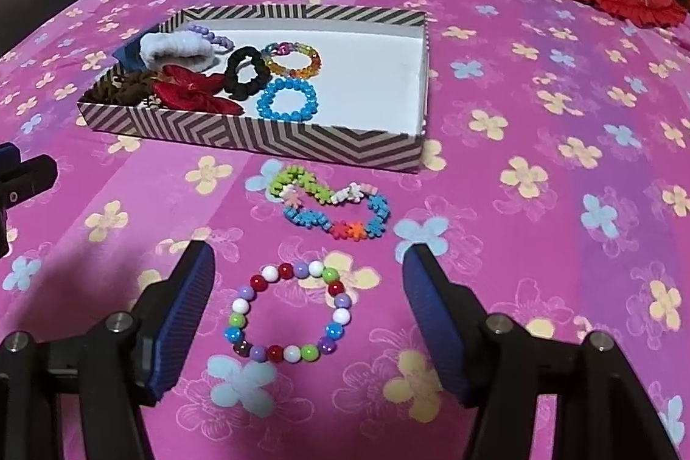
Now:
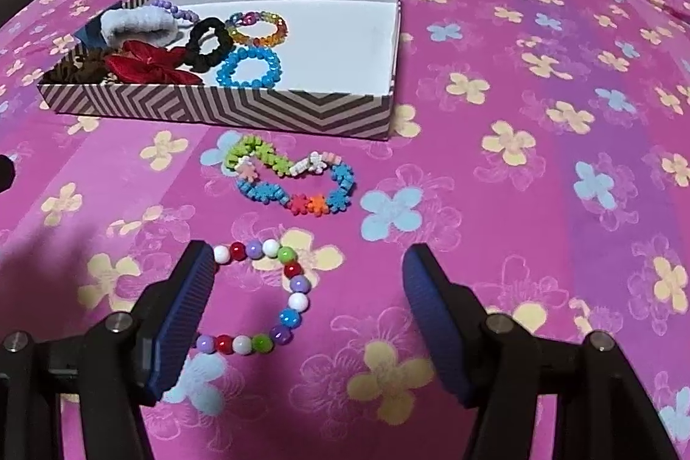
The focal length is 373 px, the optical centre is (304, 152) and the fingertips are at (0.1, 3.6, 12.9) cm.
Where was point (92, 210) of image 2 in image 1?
[139, 228]
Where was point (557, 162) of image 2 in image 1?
[567, 195]
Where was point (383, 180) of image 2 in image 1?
[413, 210]
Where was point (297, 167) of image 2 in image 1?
[337, 196]
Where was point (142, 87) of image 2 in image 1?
[188, 114]
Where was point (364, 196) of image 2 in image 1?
[397, 224]
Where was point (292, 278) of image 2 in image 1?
[336, 295]
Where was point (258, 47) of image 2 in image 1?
[295, 78]
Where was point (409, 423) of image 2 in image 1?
[436, 421]
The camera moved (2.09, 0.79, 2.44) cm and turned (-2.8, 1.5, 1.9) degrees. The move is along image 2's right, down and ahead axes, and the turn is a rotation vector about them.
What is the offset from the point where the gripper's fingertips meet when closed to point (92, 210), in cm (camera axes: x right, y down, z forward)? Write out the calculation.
In image 1: (139, 228)
Lens distortion: too large to triangulate
Estimated depth ≈ 22.8 cm
Right of the camera ≈ -14.8 cm
Down from the camera ≈ 4.0 cm
From the fingertips = (right, down, depth) − fingertips = (-14.8, 4.0, 22.8) − (0.1, 3.6, 12.9) = (-14.9, 0.4, 9.9) cm
Between the fingers? no
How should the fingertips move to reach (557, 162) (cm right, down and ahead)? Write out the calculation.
In image 1: (567, 195)
Lens distortion: too large to triangulate
Estimated depth ≈ 21.2 cm
Right of the camera ≈ 17.3 cm
Down from the camera ≈ 0.7 cm
From the fingertips = (right, down, depth) − fingertips = (17.3, 0.7, 21.2) − (0.1, 3.6, 12.9) = (17.2, -2.9, 8.3) cm
Between the fingers? no
